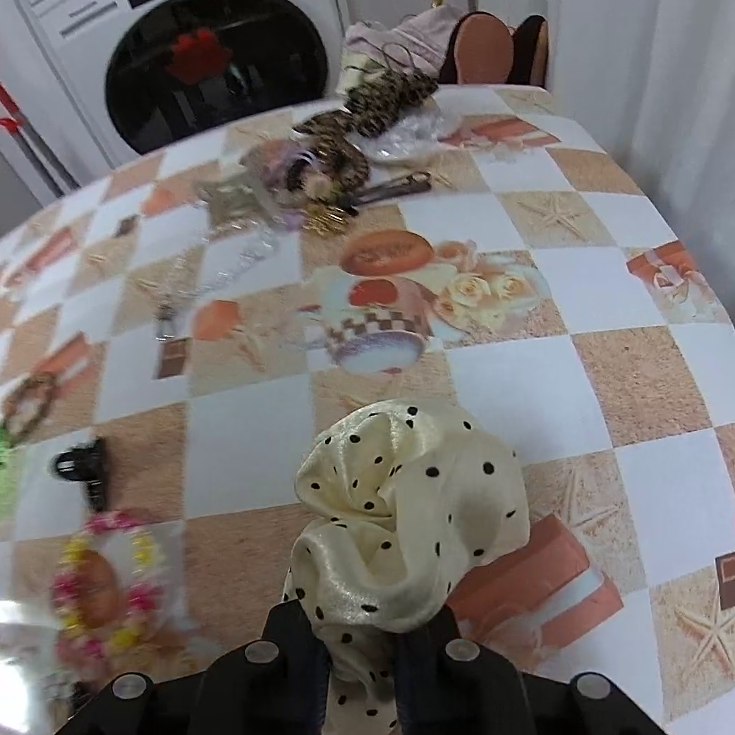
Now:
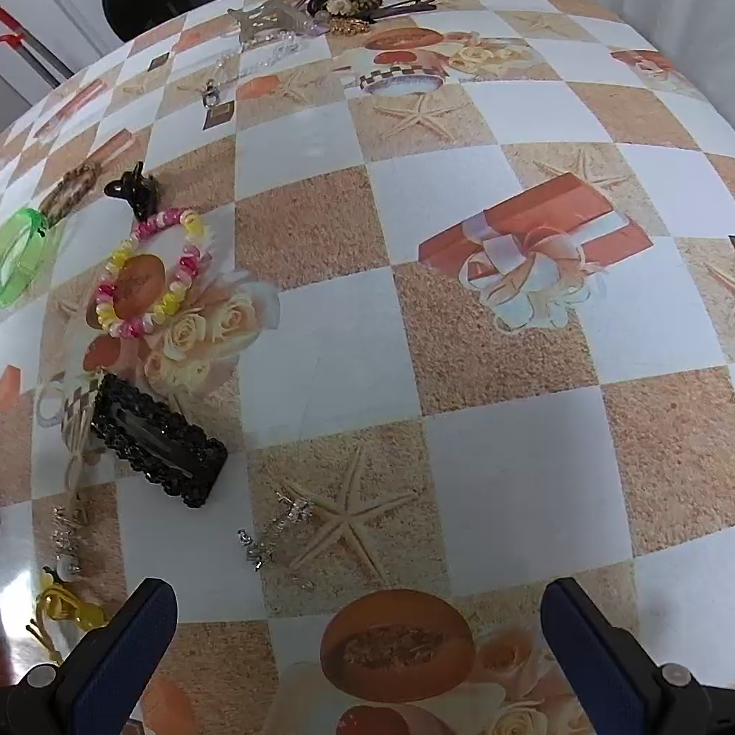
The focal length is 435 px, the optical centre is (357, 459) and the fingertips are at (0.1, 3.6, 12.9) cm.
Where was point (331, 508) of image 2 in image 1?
out of view
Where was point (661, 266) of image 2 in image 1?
[625, 632]
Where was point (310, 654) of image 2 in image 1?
out of view
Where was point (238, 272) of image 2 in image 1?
[190, 621]
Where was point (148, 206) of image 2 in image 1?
[100, 486]
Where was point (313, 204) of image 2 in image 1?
[262, 553]
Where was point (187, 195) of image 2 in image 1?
[137, 487]
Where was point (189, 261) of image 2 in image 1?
[140, 597]
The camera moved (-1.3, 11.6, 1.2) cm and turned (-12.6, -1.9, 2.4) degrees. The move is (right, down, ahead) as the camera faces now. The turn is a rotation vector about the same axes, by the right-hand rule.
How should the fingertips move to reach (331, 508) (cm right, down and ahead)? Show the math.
Same point in image 1: out of view, so can't triangulate
Depth ≈ 15.0 cm
Right of the camera = (x - centre x) × depth / focal length = (331 - 357) × 15.0 / 435 = -0.9 cm
Down from the camera = (y - centre y) × depth / focal length = (508 - 459) × 15.0 / 435 = 1.7 cm
From the fingertips = (right, down, depth) - fingertips = (-0.9, 1.7, 15.0) - (0.1, 3.6, 12.9) = (-1.0, -1.9, 2.1) cm
If I closed now, would that point be between the fingertips? no
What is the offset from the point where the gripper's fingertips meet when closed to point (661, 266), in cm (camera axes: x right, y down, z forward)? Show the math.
Same point in image 1: (625, 632)
Lens distortion: too large to triangulate
Depth ≈ 13.8 cm
Right of the camera ≈ 13.0 cm
Down from the camera ≈ -8.3 cm
From the fingertips = (right, down, depth) - fingertips = (13.0, -8.3, 13.8) - (0.1, 3.6, 12.9) = (12.9, -11.9, 0.9) cm
If I closed now, would that point be between the fingertips? no
